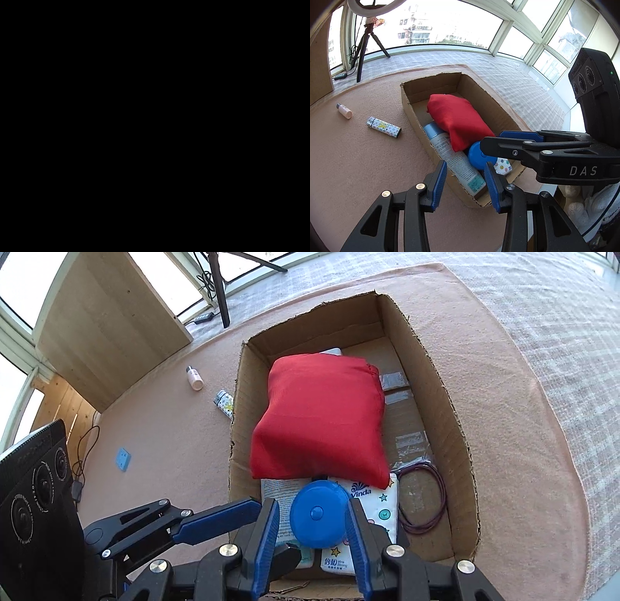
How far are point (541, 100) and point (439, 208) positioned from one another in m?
0.705

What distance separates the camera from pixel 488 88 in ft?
1.327

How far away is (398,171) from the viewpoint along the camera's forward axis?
17.1 cm

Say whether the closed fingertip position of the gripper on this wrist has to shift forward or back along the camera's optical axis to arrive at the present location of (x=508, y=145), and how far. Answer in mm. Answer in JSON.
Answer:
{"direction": "back", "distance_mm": 31}

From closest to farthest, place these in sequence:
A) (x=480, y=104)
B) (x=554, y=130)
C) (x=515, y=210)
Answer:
(x=515, y=210) < (x=480, y=104) < (x=554, y=130)

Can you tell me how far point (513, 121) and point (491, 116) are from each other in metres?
0.056

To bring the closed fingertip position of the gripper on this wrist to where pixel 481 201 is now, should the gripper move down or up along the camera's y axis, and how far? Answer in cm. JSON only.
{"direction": "down", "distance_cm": 6.9}

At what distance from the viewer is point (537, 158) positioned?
2.47 inches

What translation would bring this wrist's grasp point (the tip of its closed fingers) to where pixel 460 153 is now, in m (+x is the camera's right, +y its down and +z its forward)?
(-0.007, 0.000, 0.065)

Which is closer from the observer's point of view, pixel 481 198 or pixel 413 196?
pixel 413 196

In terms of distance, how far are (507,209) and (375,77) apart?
428 mm

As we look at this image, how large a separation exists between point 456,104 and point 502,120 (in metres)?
0.112

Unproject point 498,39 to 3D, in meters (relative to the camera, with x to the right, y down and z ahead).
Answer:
(0.228, -0.657, 0.633)

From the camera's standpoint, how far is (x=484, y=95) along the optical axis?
0.268 metres

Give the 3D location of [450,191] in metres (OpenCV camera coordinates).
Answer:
(-0.026, 0.101, 0.184)

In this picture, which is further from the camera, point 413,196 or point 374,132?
point 374,132

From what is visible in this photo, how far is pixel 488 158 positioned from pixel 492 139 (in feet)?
0.274

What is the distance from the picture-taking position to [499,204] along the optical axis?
6.5 cm

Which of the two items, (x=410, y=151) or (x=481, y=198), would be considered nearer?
(x=481, y=198)

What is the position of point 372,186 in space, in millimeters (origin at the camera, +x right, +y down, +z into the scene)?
(-156, 91, 137)

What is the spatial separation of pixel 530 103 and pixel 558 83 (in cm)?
92.4

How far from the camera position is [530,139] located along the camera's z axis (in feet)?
0.416

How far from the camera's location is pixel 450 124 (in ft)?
0.552

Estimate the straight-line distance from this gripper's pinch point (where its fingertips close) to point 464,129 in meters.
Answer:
0.061

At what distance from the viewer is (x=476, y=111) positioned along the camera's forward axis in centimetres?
23.9

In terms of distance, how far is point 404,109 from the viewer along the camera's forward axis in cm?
23.8

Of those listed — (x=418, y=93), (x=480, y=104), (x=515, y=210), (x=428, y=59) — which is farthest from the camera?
(x=428, y=59)
